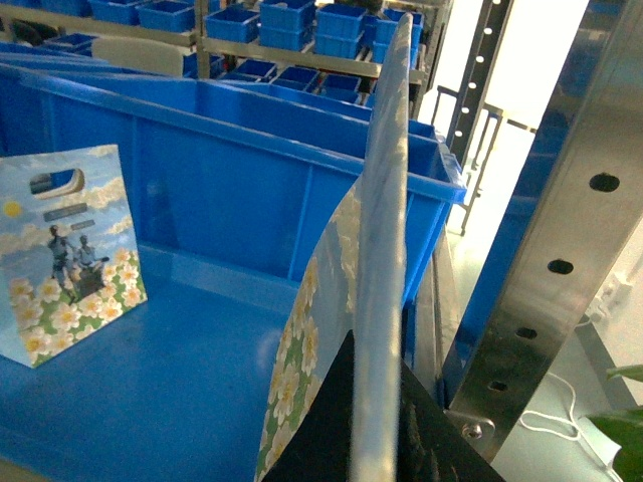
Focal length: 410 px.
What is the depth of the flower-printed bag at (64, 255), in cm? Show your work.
Physical size: about 15.3 cm
Edges: (53, 152), (75, 342)
Size in the image = sqrt((75 - 53)^2 + (342 - 152)^2) = 191 px
Distance from the camera = focal length * physical size / size in the image = 410 * 15.3 / 191 = 32.8 cm
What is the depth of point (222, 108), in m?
0.752
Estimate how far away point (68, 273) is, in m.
0.328
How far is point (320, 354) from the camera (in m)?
0.144
